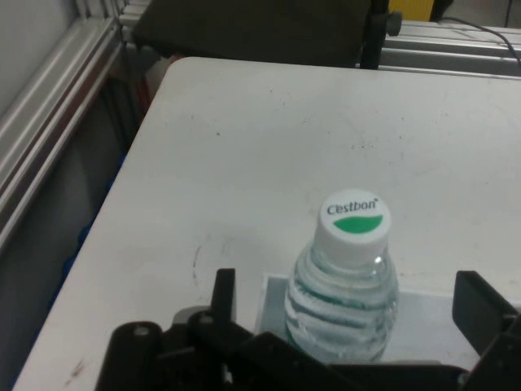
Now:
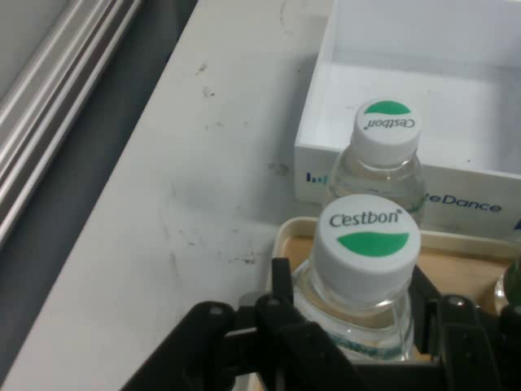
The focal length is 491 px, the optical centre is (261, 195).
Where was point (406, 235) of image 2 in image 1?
moved
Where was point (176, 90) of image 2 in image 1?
out of view
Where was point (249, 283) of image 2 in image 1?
out of view
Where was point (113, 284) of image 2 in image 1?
out of view
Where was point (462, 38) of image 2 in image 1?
[444, 330]
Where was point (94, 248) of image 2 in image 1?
out of view
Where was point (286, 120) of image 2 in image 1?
out of view
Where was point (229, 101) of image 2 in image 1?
out of view
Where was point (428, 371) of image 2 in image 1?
on the gripper
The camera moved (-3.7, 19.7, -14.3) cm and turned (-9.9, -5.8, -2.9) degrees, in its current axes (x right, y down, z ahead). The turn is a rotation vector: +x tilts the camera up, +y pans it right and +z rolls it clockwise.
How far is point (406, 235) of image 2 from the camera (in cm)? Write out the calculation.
Match in image 1: it moved, so can't triangulate
Depth ≈ 15.2 cm
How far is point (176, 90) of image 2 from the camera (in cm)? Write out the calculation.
Match in image 1: out of view, so can't triangulate
Depth ≈ 52.6 cm
